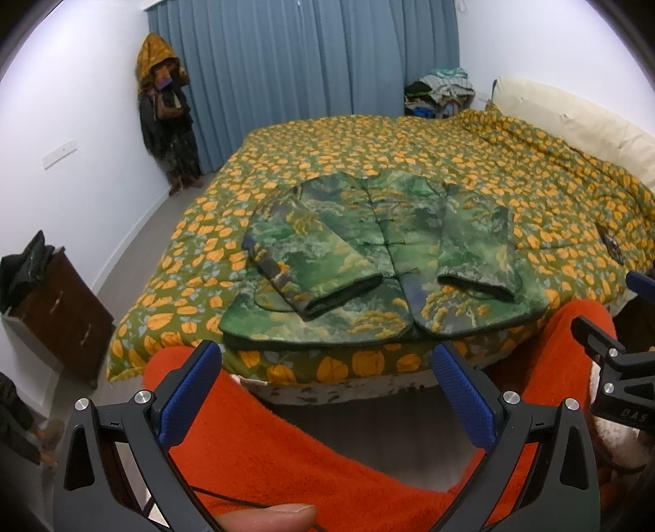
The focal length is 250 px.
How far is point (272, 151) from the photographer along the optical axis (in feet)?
3.768

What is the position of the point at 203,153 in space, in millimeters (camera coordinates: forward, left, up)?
(2404, 1413, 1359)

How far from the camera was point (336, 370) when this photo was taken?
322 millimetres

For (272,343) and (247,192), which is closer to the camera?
(272,343)

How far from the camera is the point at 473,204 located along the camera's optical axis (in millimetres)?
494

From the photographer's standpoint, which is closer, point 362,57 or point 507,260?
point 507,260

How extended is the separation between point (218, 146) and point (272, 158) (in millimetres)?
1833

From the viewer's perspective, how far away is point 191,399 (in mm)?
77

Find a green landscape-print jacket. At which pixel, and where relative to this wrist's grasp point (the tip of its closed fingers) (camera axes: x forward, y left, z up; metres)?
(381, 254), offset (0.307, -0.096, 0.066)

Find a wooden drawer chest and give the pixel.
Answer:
(57, 303)

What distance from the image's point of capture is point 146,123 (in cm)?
159.7

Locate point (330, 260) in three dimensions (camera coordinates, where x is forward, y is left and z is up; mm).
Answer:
(403, -5, 19)

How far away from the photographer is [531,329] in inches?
13.23

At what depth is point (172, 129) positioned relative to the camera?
178.3cm

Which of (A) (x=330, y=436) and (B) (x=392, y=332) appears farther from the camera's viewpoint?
(A) (x=330, y=436)

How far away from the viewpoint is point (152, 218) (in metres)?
2.015

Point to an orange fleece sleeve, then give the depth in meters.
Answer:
(287, 442), 0.215 meters

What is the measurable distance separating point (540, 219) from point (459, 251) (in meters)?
0.467

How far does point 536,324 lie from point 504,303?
0.112 meters

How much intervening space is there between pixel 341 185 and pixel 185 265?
1.529 feet
